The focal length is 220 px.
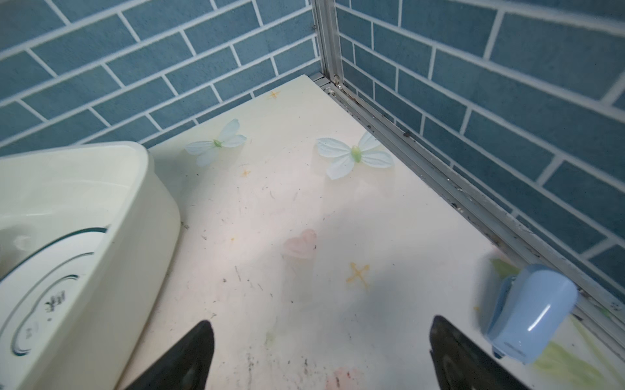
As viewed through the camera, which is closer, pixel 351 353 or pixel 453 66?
pixel 351 353

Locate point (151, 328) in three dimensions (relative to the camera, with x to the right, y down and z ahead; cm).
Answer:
(-16.4, 11.5, 21.6)

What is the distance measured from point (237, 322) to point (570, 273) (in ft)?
1.035

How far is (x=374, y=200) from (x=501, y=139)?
14.3cm

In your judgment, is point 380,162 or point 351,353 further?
point 380,162

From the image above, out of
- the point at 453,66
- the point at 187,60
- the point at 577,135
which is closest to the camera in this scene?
the point at 577,135

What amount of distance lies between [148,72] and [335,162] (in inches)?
13.73

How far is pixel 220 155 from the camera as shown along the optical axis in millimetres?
355

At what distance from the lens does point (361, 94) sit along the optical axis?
0.449m

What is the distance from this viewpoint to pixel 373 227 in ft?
0.770

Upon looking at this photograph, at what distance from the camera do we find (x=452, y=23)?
22.5 cm

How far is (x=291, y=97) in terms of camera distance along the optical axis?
421 mm

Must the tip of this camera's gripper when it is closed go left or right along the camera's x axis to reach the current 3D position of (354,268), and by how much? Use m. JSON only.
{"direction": "right", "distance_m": 0.037}

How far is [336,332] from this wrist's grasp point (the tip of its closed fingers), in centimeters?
10.7

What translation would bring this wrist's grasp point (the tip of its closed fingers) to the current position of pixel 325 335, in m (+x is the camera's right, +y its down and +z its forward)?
(0.007, 0.054, 0.092)

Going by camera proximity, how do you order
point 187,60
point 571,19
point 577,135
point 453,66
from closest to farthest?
point 571,19 → point 577,135 → point 453,66 → point 187,60

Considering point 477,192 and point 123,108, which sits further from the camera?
point 123,108

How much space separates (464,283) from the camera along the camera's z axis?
189mm

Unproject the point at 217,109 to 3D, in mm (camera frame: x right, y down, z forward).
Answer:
(-204, -182, 448)

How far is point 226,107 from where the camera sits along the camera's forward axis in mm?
453

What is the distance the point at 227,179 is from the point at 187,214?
66 mm

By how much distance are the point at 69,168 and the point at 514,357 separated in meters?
0.504

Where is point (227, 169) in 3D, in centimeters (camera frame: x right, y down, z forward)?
(-13.6, -4.8, 33.0)

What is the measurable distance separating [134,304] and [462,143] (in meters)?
0.387

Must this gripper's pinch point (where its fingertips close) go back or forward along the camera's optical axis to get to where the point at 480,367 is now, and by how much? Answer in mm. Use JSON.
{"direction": "back", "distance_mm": 32}

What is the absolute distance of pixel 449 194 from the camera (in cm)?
24.7

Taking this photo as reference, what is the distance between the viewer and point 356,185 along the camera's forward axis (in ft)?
0.889
